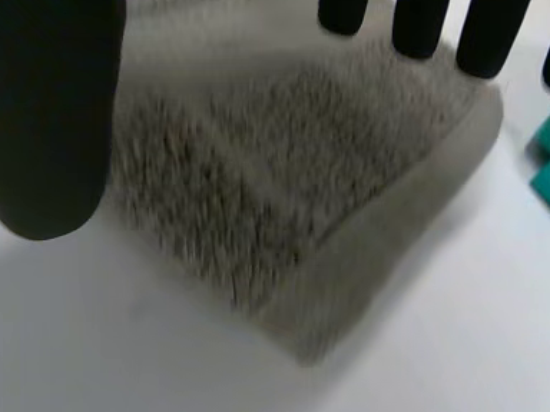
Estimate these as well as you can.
| camera-to-pixel (393, 312) distance | 0.168 meters |
| pixel (262, 369) depth from viewpoint | 0.139 meters |
| spatial distance pixel (343, 306) to pixel (189, 318) | 0.045 meters |
| measured depth of pixel (192, 298) | 0.141 meters |
| depth at pixel (86, 361) | 0.123 meters |
